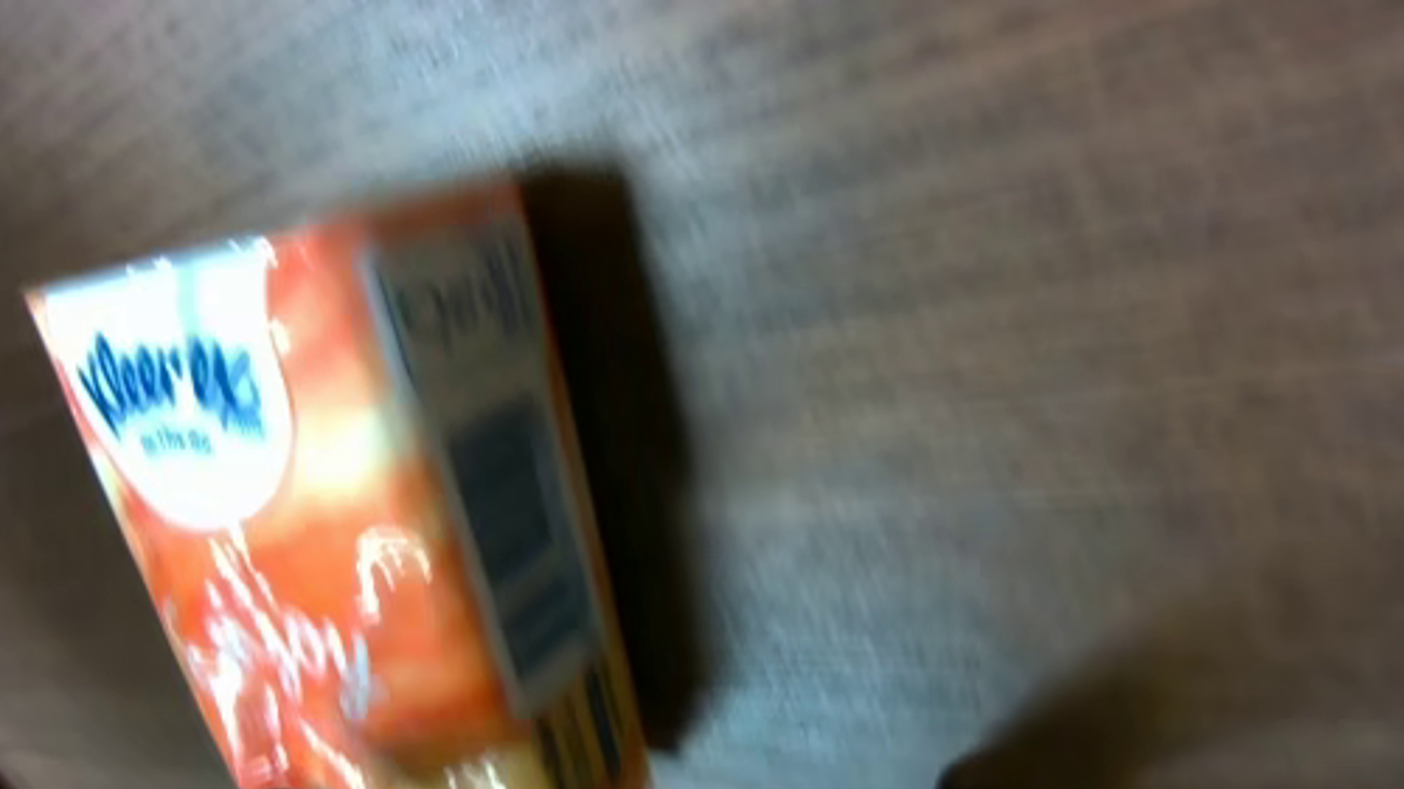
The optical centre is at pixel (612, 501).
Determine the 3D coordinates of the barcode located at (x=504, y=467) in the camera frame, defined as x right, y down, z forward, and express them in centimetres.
-1.0, -0.3, 8.5

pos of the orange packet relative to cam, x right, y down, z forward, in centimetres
-2.6, -1.1, 7.8

